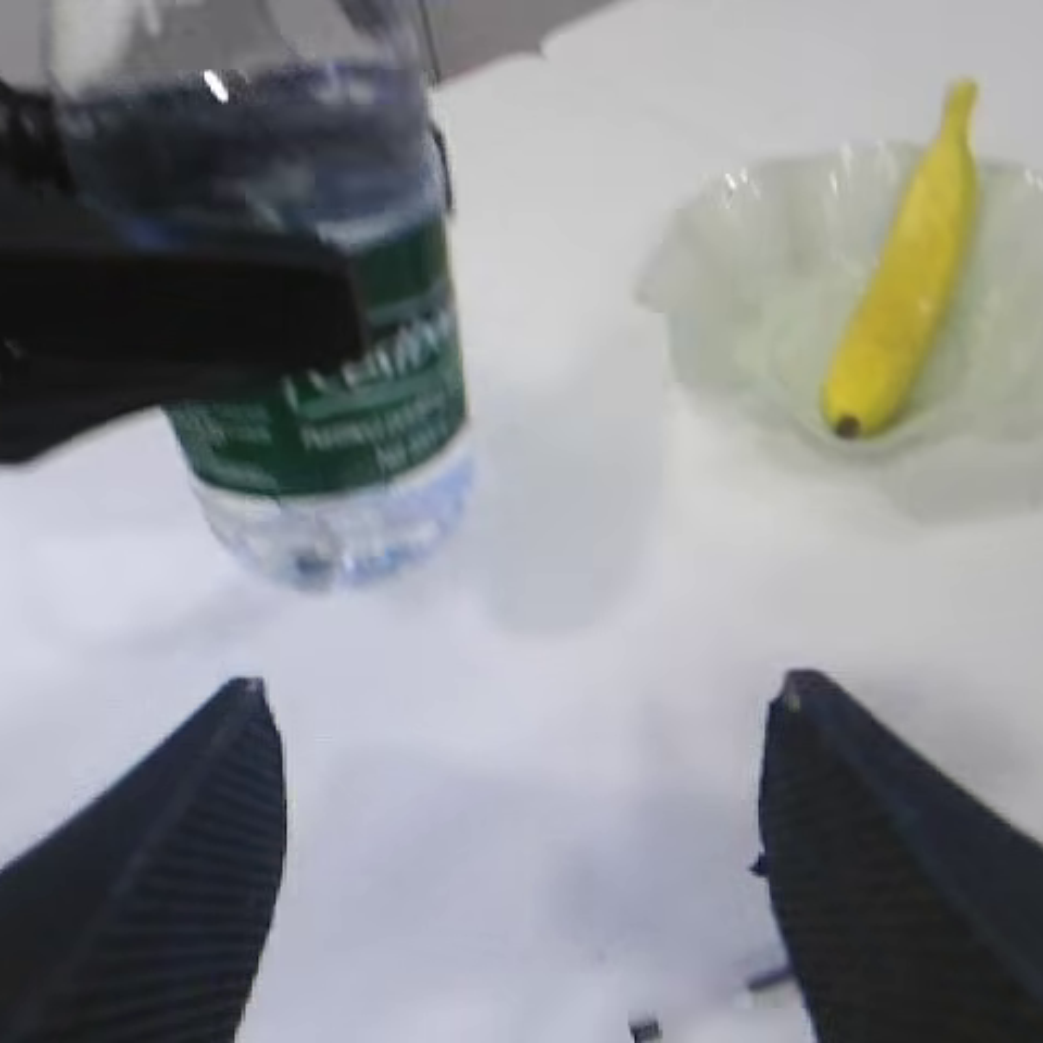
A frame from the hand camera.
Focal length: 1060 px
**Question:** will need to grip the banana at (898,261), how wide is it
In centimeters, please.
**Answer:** About 3.9cm.

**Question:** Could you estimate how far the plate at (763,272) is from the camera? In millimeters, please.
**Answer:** About 592mm.

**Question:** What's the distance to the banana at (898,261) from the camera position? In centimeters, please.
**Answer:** About 54.0cm.

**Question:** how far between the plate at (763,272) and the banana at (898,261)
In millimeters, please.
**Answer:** About 76mm.

